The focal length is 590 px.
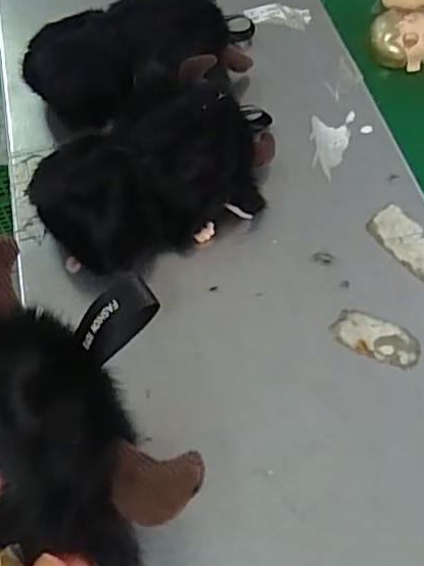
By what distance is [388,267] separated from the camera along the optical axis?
1.120 feet

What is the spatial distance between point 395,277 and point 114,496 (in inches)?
8.87

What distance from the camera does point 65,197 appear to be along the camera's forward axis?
0.303 metres

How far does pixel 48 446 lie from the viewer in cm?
15.4

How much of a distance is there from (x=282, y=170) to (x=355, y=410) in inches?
5.45

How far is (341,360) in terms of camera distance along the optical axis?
1.047 feet

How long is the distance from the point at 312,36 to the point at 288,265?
0.592 feet

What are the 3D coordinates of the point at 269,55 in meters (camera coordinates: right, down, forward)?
(0.040, -0.162, 0.403)

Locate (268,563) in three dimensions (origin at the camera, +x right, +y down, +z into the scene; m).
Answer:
(0.022, 0.117, 0.281)

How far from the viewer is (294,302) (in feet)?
1.079

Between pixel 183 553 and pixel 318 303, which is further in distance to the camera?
pixel 318 303

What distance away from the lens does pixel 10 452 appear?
0.506 feet

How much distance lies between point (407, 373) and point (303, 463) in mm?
70

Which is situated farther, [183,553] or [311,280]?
[311,280]

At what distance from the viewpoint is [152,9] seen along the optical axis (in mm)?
348

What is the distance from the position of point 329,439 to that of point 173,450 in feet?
0.243

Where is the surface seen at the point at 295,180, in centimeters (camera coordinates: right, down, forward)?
(4.9, -6.4, 35.7)

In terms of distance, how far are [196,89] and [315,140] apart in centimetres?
8.8

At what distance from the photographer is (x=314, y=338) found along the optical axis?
0.322 metres

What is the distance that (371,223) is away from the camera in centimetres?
35.0
